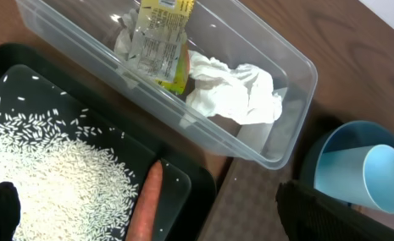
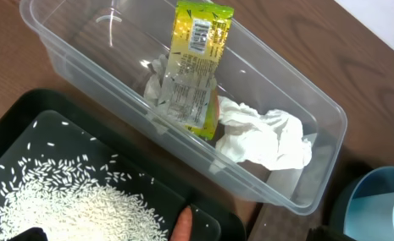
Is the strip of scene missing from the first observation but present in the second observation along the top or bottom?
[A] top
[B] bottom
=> A
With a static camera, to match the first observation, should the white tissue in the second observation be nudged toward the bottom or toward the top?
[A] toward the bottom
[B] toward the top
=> B
